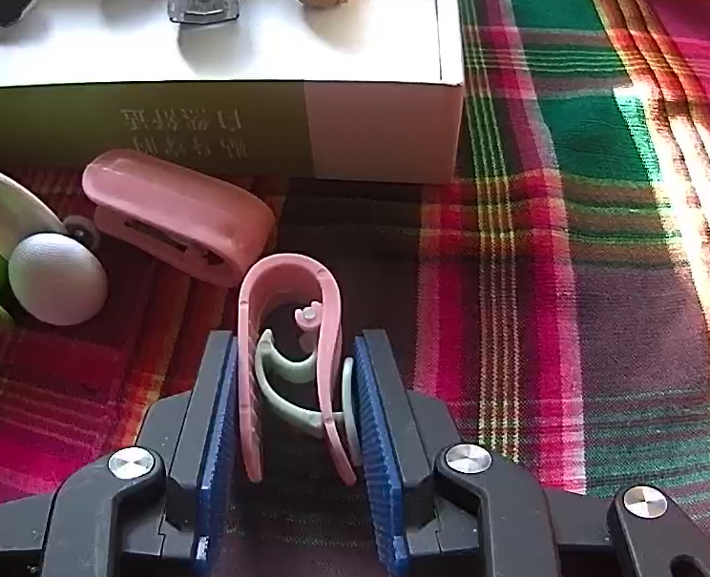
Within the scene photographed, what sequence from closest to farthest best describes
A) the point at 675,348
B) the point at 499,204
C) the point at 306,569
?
1. the point at 306,569
2. the point at 675,348
3. the point at 499,204

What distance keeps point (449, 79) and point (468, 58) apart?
0.223 feet

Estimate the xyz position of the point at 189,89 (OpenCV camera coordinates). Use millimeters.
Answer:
(-40, -48, 133)

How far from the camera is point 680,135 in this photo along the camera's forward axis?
6.55 inches

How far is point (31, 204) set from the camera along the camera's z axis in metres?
0.129

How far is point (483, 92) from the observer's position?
0.586 ft

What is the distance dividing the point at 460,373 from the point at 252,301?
4.9cm

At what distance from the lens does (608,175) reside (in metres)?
0.159

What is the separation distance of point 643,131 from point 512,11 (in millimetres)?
74

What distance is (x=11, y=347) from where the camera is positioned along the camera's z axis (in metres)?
0.136

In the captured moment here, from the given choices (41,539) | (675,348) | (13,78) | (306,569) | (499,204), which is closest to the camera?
(41,539)

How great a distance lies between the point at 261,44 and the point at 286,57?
0.044 ft

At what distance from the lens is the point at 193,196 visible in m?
0.133

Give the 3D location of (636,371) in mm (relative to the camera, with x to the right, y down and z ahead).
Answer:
(67, 22, 129)

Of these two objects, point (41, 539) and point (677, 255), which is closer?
point (41, 539)

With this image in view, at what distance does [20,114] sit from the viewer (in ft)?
0.473

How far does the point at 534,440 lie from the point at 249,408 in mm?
61

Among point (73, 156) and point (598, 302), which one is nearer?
point (598, 302)

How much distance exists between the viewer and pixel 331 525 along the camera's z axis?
4.51 inches

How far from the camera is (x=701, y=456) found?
0.381ft

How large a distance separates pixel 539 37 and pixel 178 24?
13.9 cm

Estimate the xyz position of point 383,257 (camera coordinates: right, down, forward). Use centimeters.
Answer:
(0.7, -0.8, 14.7)

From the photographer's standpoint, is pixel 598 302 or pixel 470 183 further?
pixel 470 183
